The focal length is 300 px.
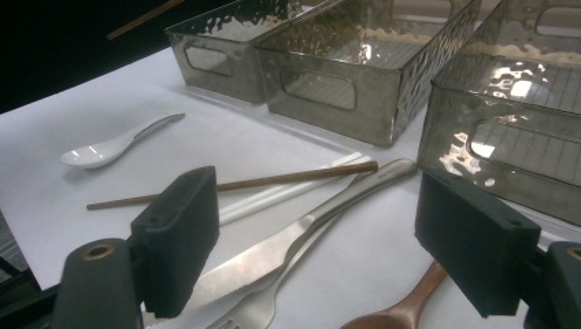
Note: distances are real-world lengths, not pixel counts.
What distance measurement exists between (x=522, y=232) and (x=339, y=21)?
0.426m

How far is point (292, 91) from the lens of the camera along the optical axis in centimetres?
30.1

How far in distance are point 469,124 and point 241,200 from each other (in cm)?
17.7

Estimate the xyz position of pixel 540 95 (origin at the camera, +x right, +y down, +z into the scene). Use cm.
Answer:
(26.4, -7.3, 31.1)

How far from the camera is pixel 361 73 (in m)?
0.237

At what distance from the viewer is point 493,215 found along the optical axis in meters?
0.069

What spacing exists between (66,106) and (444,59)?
1.629 ft

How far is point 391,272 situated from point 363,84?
14.4 centimetres

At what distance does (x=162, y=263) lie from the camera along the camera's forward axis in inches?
2.54

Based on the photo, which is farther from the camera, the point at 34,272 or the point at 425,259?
the point at 34,272

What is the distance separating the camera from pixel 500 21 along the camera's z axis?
0.337 meters

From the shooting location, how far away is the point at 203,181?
8.6cm

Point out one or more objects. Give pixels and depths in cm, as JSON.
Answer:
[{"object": "steel knife", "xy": [288, 243], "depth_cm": 21.1}, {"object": "white ceramic spoon", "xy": [113, 147], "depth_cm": 31.9}, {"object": "white table", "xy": [55, 199], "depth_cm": 27.7}]

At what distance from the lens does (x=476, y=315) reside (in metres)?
0.161

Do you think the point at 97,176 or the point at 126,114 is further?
the point at 126,114

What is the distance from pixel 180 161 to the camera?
299 mm

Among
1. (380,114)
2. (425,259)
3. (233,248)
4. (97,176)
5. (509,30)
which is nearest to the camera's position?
(425,259)

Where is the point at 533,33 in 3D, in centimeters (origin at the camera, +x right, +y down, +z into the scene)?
(28.7, -15.4, 34.9)
